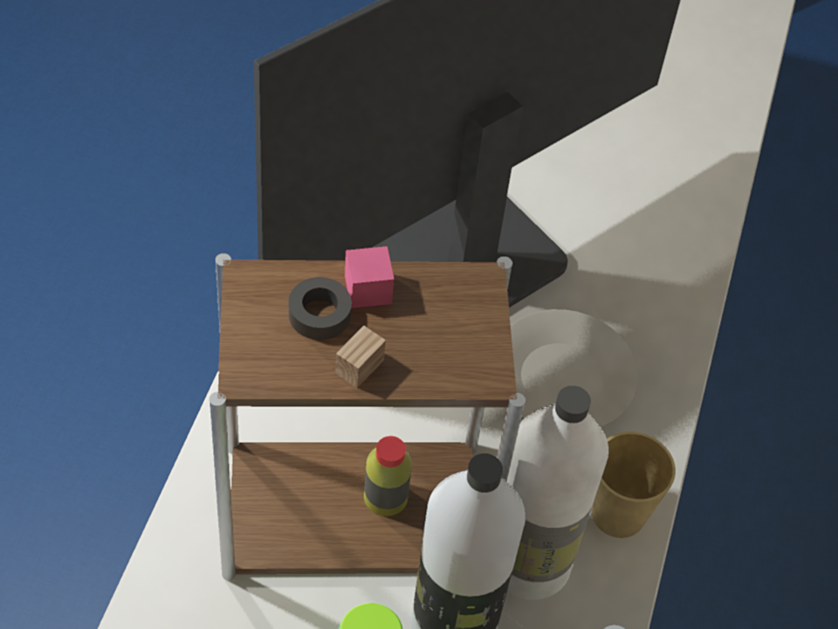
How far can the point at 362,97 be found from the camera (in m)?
1.48

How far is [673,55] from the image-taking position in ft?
6.87

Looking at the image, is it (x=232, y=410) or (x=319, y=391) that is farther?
(x=232, y=410)

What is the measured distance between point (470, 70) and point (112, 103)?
4.889 feet

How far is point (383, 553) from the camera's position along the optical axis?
1608 millimetres

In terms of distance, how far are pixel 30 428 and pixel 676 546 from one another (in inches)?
41.02

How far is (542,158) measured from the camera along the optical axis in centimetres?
196.6

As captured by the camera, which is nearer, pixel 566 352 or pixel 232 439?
pixel 232 439

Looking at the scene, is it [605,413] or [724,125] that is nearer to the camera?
[605,413]

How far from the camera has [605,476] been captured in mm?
1654

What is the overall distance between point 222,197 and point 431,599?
1457 millimetres

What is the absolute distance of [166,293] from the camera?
104.71 inches

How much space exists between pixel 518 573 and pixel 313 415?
303 mm

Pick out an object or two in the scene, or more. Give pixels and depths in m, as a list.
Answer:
- monitor (438, 124): 1.598 m

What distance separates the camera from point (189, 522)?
1.63 metres

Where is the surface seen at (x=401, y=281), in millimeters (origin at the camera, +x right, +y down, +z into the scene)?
(-16, -30, 1418)

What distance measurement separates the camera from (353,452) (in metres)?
1.68

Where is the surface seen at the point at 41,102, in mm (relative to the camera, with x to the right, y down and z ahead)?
(-704, -395, 2899)
